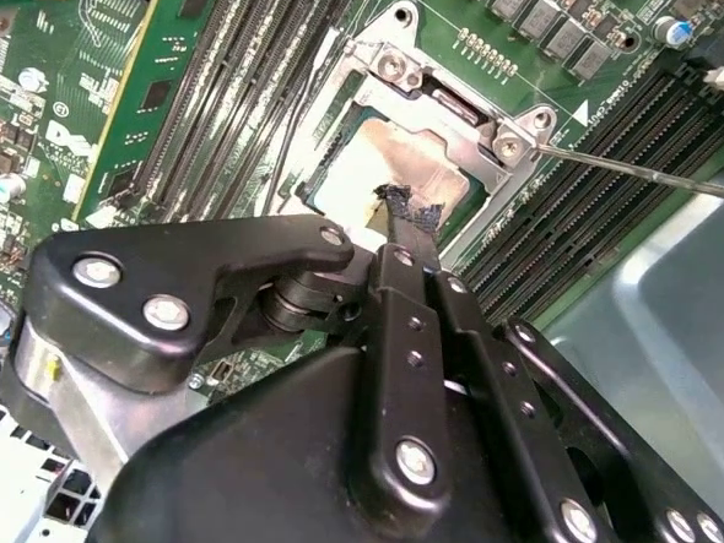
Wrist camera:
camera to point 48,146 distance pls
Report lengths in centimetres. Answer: 17.3 centimetres
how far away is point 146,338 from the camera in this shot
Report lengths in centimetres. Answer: 6.6 centimetres
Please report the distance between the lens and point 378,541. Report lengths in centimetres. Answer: 5.9 centimetres
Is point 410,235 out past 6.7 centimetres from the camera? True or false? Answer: true
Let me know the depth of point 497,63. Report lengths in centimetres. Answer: 14.9 centimetres
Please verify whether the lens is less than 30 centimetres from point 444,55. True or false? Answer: true
